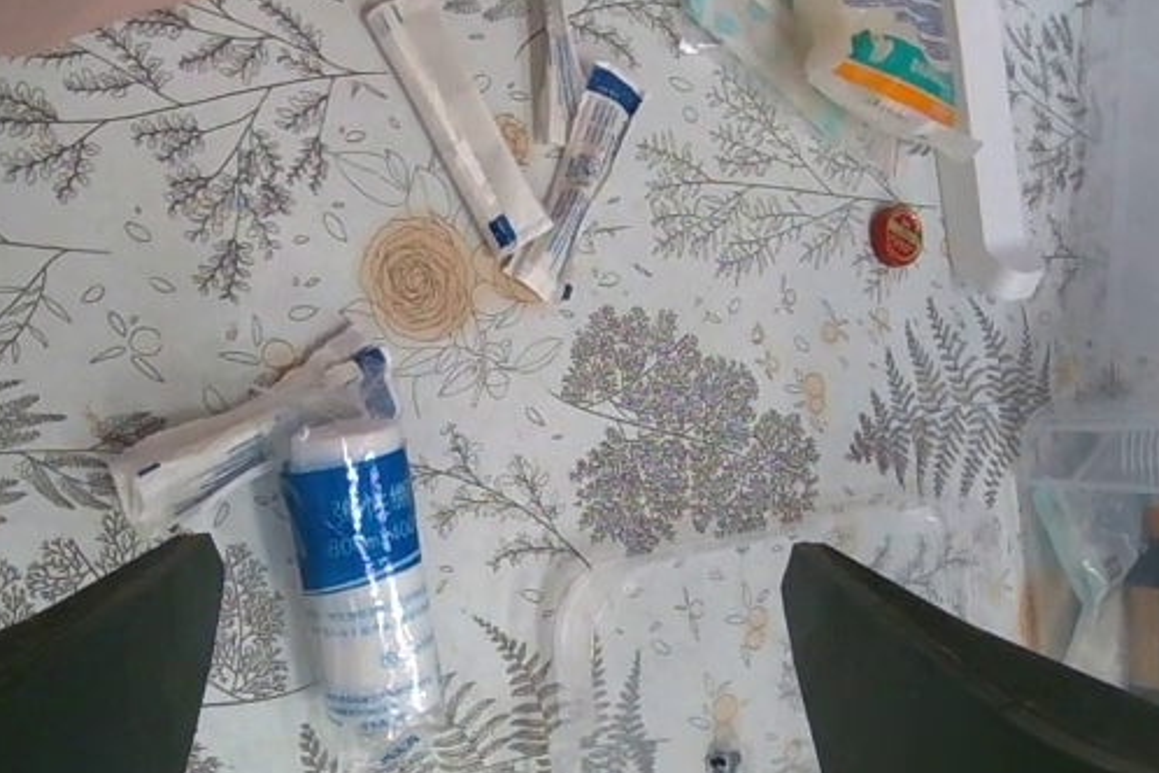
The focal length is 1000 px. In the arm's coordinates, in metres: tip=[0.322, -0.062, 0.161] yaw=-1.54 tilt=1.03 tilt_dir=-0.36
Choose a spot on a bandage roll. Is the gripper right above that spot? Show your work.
Bandage roll: pixel (345, 471)
Going straight down, the gripper lands at: (216, 516)
Offset right in the image ≈ 0.024 m
Offset up in the image ≈ 0.012 m
Image right, in the arm's axes = (cos(yaw), sin(yaw)) = (cos(-1.54), sin(-1.54)) = (0.031, -1.000)
Image up, in the arm's axes = (-sin(yaw), cos(yaw)) = (1.000, 0.031)
Move = offset right × image right + offset up × image up = 0.024 × (0.031, -1.000) + 0.012 × (1.000, 0.031) = (0.013, -0.024) m
Goal = tip + move = (0.322, -0.062) + (0.013, -0.024) = (0.335, -0.086) m
Length of the move = √(0.013² + (-0.024)²) = 0.027 m
Lined up (within 0.02 m)? 0.027 ≥ 0.02, so no
